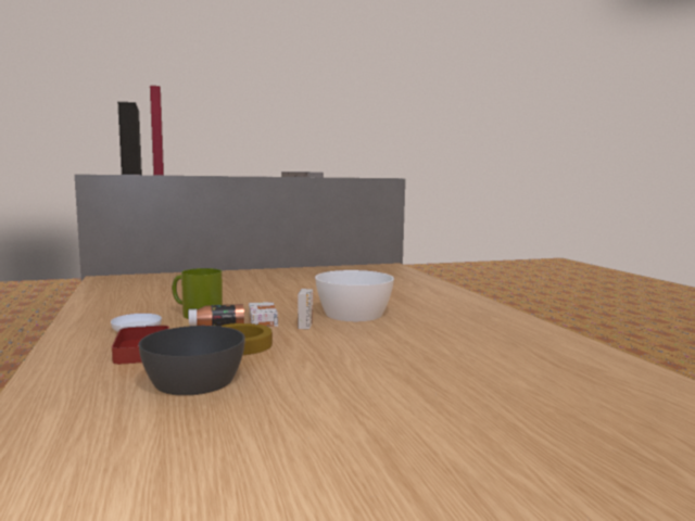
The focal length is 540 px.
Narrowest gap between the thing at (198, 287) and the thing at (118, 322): 6 centimetres
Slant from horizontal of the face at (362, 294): 79 degrees
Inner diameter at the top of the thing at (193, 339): 14 centimetres
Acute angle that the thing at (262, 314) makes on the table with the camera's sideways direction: 77 degrees
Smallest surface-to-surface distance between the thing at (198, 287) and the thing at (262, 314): 5 centimetres
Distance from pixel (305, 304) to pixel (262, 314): 9 centimetres
